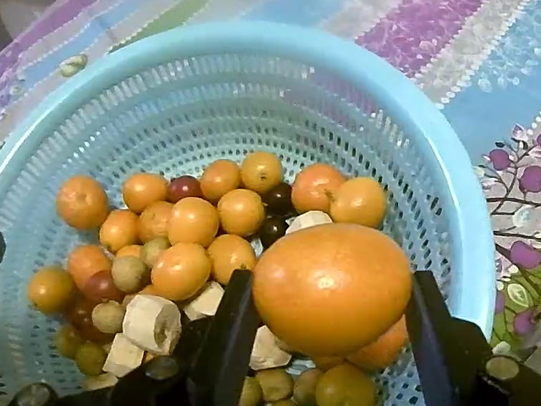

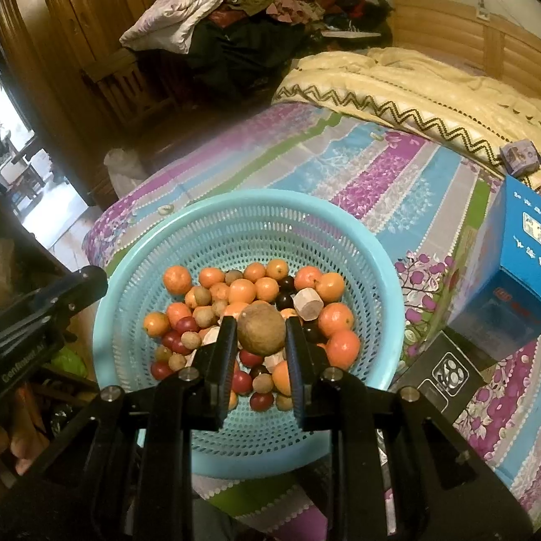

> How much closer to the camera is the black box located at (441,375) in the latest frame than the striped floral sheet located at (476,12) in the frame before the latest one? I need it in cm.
25.1 centimeters
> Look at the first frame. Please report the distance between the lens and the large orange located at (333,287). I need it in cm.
roughly 10.4 centimeters
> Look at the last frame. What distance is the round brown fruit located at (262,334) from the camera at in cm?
roughly 10.7 centimeters
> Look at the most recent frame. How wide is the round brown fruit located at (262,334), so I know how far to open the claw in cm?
roughly 2.1 centimeters
